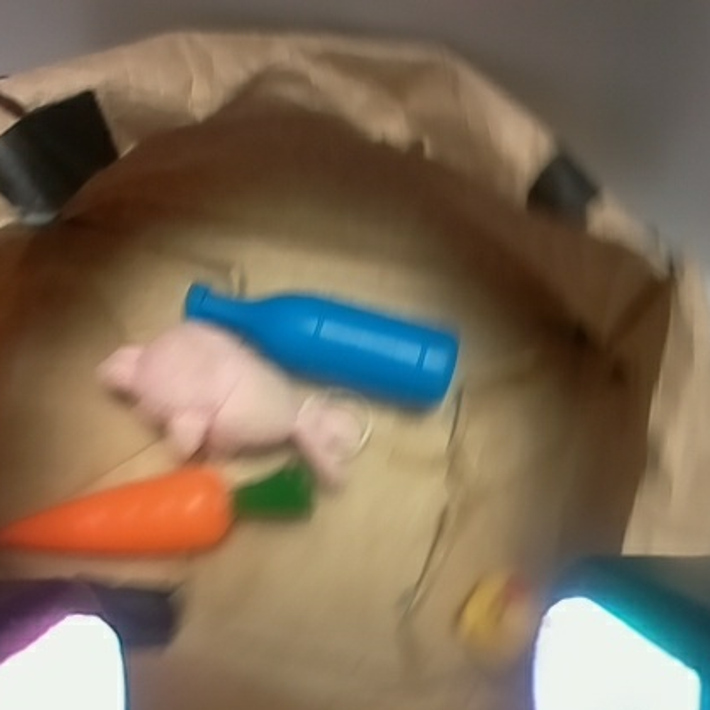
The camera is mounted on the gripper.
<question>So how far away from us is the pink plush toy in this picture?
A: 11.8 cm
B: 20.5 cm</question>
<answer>B</answer>
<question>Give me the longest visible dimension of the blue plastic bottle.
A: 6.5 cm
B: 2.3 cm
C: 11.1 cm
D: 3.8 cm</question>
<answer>C</answer>
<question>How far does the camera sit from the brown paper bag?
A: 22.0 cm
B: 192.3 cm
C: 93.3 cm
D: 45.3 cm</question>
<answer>A</answer>
